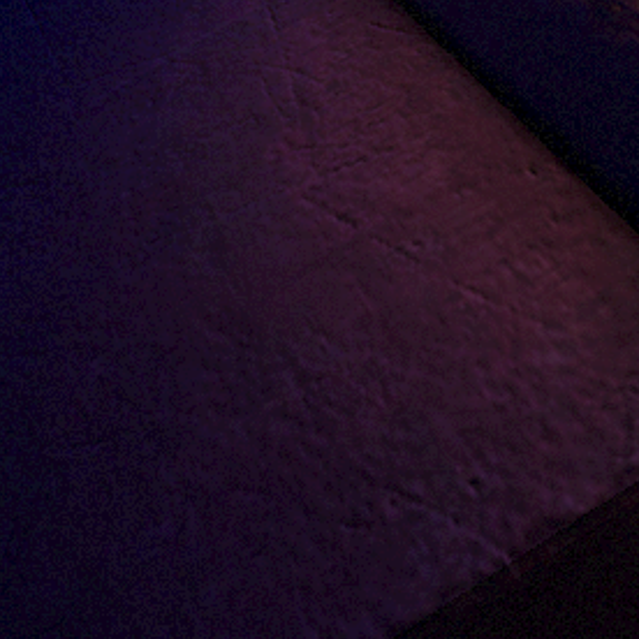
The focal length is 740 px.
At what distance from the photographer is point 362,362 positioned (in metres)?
2.40

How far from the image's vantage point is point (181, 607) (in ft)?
7.12

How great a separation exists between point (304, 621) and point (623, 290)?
1331 mm

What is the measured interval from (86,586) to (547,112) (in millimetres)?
2177

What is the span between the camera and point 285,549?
84.1 inches

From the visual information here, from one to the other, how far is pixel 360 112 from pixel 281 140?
353 millimetres

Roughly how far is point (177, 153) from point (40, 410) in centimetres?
127

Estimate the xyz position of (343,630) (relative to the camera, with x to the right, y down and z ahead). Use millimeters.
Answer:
(73, 823, 1932)

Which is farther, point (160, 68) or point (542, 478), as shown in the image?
point (160, 68)

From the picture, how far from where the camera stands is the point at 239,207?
3.07 metres

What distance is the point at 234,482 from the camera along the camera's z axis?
234 centimetres

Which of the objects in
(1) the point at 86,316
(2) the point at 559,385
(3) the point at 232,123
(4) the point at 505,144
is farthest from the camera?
(3) the point at 232,123

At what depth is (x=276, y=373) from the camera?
2513mm

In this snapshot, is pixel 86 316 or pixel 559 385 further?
pixel 86 316

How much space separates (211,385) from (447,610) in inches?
44.7

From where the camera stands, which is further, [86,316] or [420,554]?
[86,316]

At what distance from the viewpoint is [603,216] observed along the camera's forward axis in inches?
92.0

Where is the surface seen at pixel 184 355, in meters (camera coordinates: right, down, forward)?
(-0.46, 0.13, 2.73)

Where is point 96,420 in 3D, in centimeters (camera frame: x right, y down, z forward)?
(-75, 36, 272)

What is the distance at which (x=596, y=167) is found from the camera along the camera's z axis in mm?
2393

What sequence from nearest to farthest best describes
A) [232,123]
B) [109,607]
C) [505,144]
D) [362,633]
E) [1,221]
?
[362,633] < [109,607] < [505,144] < [232,123] < [1,221]

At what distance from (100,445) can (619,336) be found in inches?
68.6

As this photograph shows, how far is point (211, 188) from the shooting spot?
3.21 metres
